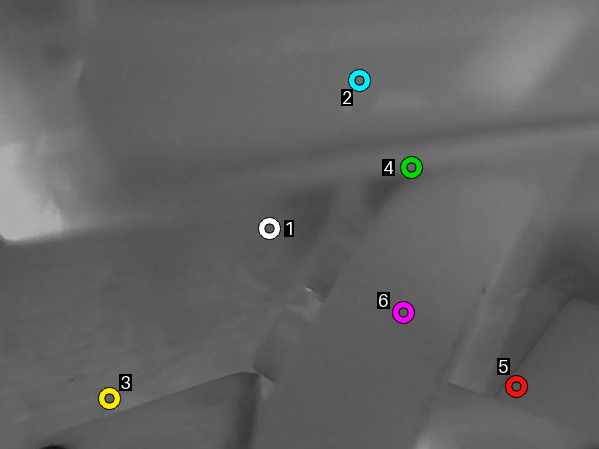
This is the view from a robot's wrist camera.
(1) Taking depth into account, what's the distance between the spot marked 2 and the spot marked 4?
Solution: 19 mm.
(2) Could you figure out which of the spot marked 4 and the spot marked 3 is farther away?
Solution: The spot marked 3.
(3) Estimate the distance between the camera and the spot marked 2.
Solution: 60 mm.
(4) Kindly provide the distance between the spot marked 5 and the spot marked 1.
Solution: 65 mm.
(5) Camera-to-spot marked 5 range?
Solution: 110 mm.
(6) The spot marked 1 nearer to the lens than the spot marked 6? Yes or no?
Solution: No.
